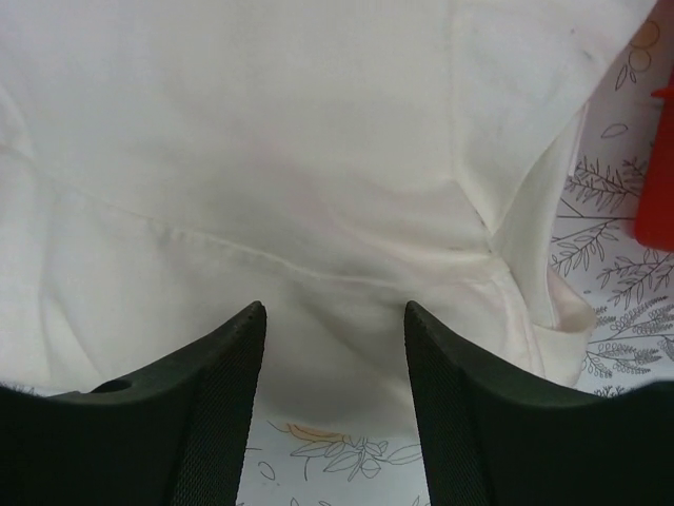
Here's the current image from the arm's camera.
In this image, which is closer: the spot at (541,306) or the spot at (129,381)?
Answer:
The spot at (129,381)
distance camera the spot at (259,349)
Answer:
5.5 in
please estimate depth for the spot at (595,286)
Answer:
7.2 in
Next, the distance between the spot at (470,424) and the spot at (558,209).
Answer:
5.2 in
